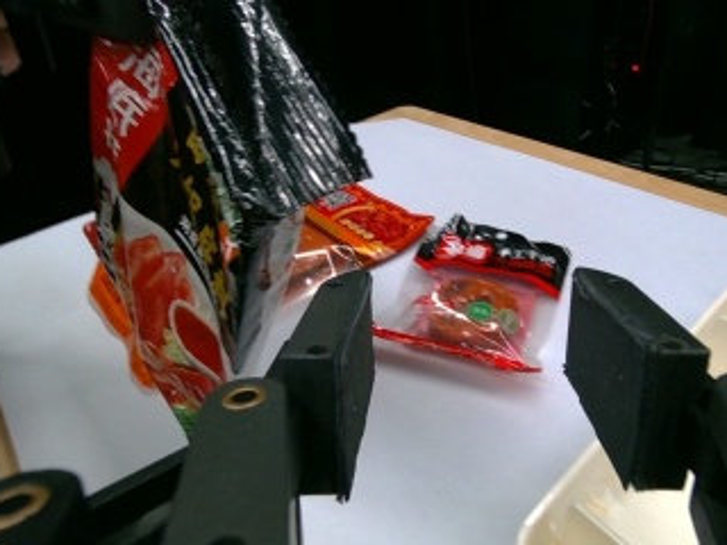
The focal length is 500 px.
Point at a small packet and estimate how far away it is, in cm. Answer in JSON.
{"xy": [482, 284], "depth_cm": 34.9}
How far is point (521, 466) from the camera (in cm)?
25.8
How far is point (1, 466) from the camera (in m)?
0.293
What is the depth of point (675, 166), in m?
1.915
